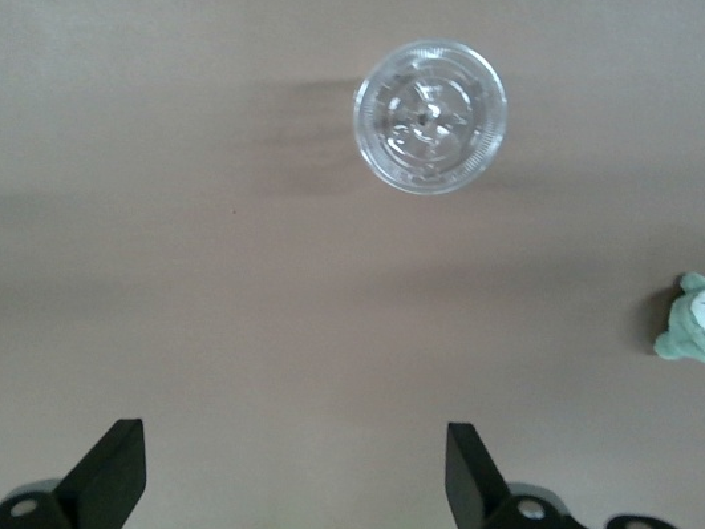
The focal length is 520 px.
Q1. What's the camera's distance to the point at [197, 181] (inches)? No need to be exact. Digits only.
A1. 19

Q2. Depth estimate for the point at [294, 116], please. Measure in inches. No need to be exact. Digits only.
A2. 18

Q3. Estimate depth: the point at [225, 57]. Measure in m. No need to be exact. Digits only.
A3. 0.44

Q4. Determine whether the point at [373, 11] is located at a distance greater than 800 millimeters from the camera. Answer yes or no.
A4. no

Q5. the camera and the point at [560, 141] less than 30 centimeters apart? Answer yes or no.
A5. no

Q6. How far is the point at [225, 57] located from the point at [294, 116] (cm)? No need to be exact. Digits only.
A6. 8

